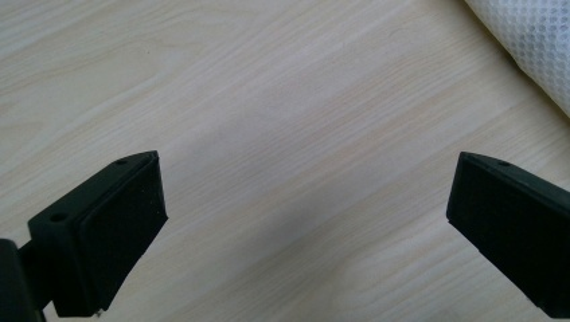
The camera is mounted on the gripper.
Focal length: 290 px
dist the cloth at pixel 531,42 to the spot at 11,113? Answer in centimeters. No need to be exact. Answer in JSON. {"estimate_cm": 30}
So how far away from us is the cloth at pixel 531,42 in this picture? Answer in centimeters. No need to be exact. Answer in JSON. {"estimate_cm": 15}
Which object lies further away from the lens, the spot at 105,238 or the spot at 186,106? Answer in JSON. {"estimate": "spot at 186,106"}
